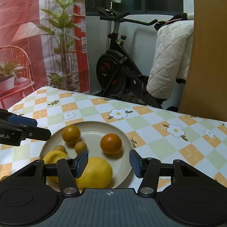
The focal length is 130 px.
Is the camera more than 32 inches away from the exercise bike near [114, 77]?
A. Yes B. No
A
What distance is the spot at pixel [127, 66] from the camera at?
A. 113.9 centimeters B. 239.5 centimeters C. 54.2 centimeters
A
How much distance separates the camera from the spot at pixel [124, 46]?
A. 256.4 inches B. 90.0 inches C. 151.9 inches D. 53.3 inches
D
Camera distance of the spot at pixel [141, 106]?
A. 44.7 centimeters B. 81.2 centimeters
A
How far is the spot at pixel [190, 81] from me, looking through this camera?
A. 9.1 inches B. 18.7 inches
B
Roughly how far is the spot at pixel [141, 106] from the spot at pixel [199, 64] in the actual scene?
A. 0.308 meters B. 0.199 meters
A
